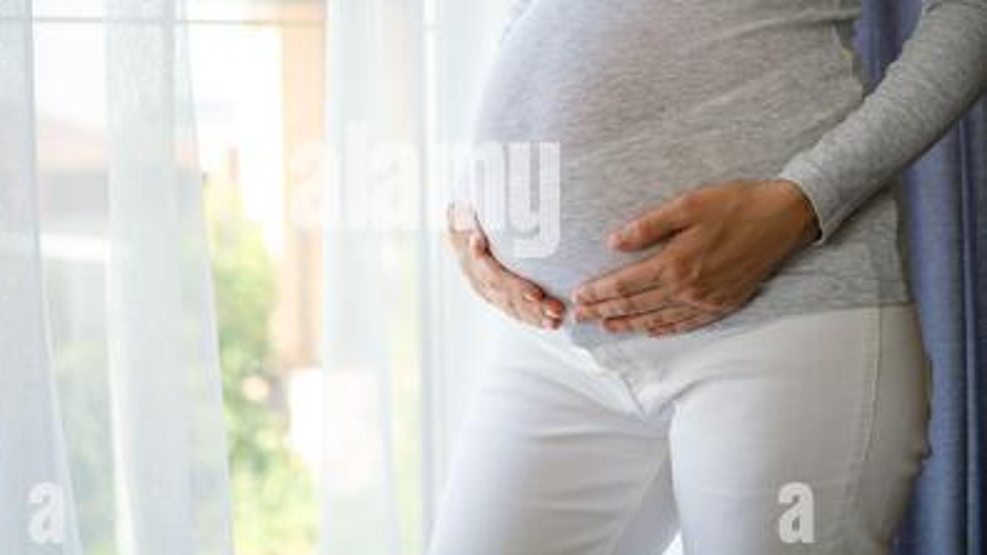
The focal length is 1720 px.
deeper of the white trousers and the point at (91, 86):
The point at (91, 86).
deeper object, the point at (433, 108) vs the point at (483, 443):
The point at (433, 108).
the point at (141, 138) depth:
166 centimetres.
